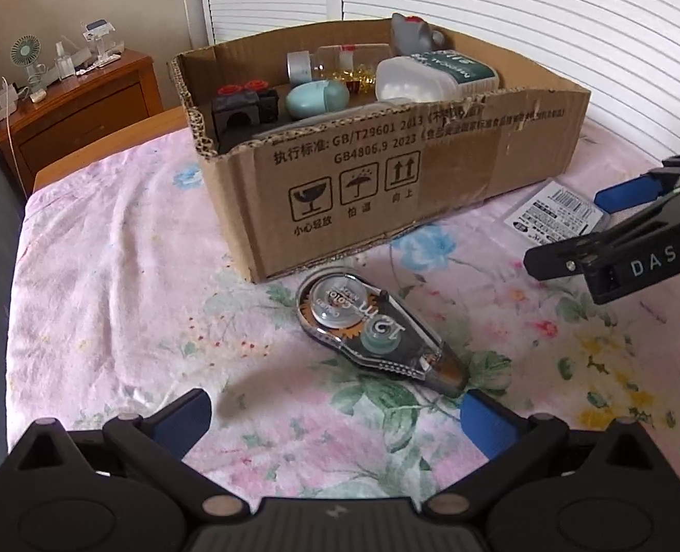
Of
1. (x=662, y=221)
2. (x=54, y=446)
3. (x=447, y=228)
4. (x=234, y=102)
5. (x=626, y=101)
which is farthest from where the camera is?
(x=626, y=101)

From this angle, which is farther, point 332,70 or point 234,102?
point 332,70

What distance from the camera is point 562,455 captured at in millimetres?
78

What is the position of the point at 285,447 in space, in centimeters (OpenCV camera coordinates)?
(-2.2, 6.7, 13.9)

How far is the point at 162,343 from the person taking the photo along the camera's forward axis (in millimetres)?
172

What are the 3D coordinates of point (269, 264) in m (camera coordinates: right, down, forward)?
(-0.034, -0.006, 0.185)

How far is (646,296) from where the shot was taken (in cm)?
18.4

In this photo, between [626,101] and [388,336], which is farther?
[626,101]

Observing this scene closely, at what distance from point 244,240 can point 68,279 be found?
139 millimetres

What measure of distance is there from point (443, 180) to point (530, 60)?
15.5 centimetres

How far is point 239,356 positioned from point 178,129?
0.870 feet

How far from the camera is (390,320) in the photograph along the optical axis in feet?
0.55

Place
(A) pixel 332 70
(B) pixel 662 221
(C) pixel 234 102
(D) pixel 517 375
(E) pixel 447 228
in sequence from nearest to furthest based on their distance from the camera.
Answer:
1. (B) pixel 662 221
2. (D) pixel 517 375
3. (E) pixel 447 228
4. (C) pixel 234 102
5. (A) pixel 332 70

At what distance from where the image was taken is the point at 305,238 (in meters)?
0.18

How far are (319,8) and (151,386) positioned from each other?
0.90 m

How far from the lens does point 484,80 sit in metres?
0.26

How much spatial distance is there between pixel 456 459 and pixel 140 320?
0.542ft

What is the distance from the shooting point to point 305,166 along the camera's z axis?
6.10 inches

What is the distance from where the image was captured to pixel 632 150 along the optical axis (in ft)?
0.98

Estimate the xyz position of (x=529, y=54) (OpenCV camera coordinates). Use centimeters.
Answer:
(28.8, -34.3, 46.4)

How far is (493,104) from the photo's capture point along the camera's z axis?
176 mm

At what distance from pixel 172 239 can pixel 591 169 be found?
0.33 metres

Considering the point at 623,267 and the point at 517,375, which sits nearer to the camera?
the point at 623,267
